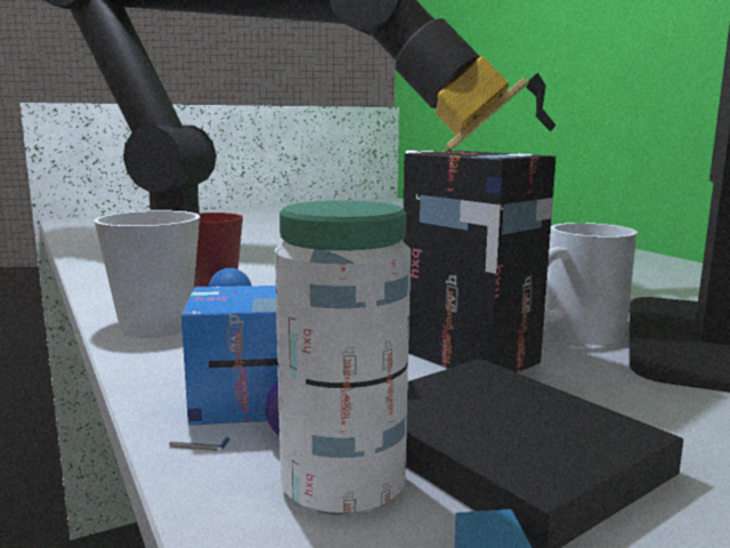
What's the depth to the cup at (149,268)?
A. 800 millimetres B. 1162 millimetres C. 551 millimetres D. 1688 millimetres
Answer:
C
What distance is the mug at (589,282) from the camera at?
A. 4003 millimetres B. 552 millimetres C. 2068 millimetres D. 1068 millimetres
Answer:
B
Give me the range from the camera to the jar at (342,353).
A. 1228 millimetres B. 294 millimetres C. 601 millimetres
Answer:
B
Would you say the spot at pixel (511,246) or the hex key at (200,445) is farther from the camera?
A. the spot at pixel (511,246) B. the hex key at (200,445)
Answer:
A
